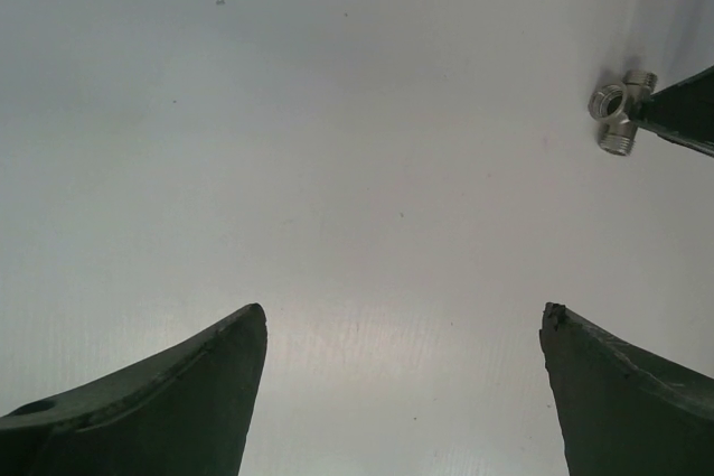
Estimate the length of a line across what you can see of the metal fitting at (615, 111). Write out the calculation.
Actual span ≈ 5.2 cm
Edges: (601, 148), (631, 71)
Span in the image = √((631 − 601)² + (148 − 71)²) = 83 px
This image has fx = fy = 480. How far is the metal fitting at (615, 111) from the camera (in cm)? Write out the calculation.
Depth = focal length × actual span ÷ span in the image = 480 × 5.2 ÷ 83 = 30.1 cm
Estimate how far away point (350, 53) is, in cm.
24.0
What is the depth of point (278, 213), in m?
0.25
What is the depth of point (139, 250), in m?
0.22
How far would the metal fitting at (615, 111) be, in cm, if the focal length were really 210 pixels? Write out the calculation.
Depth = focal length × actual span ÷ span in the image = 210 × 5.2 ÷ 83 = 13.2 cm
